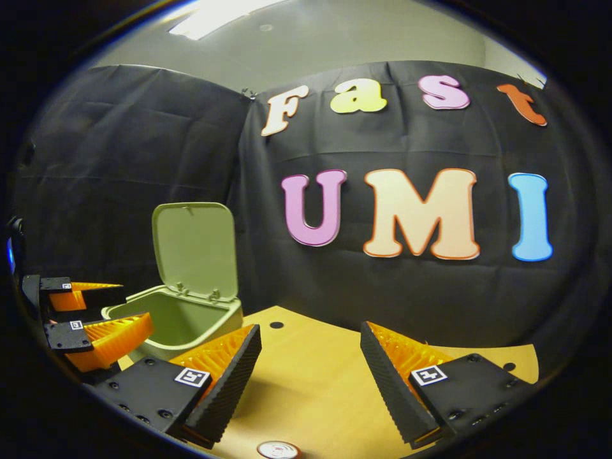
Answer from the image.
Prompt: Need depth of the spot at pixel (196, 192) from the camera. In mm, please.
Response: 912 mm.

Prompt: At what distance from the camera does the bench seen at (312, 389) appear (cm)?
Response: 32.3 cm.

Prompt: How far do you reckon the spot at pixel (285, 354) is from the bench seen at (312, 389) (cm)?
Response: 15.6 cm.

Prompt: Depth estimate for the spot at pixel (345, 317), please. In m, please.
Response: 0.632 m.

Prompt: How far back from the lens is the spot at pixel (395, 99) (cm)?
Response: 63.0 cm.

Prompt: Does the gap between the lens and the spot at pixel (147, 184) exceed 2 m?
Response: No.

